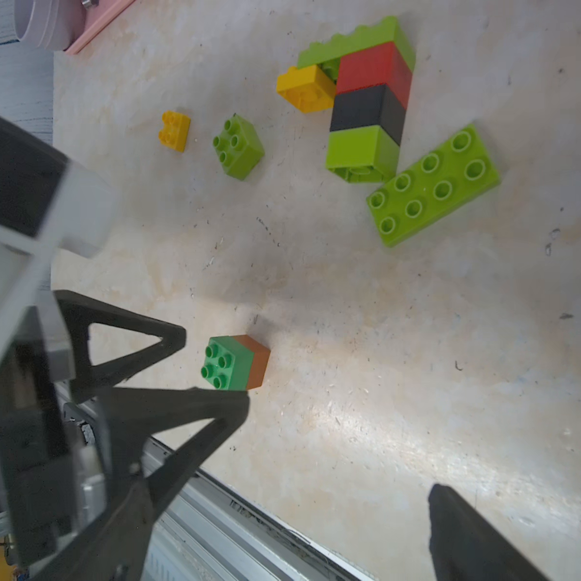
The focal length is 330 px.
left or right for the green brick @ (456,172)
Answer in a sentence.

Horizontally, the green brick @ (456,172) is offset from the gripper to the right.

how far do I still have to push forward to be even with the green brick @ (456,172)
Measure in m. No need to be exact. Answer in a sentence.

Counting only the direction the gripper points, the green brick @ (456,172) is ahead of the jaw tips by 0.12 m.

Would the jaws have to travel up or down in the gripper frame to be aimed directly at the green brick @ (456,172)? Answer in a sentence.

For pointing at the green brick @ (456,172), the required vertical shift in the end effector's frame is up.

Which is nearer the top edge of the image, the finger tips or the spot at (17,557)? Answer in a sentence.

The finger tips are nearer the top of the image than the spot at (17,557).

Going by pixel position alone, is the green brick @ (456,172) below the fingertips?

No.

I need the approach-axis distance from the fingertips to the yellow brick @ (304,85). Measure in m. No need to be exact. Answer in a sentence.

The yellow brick @ (304,85) lies ahead of the gripper tips, along the gripper axis, by 0.18 m.

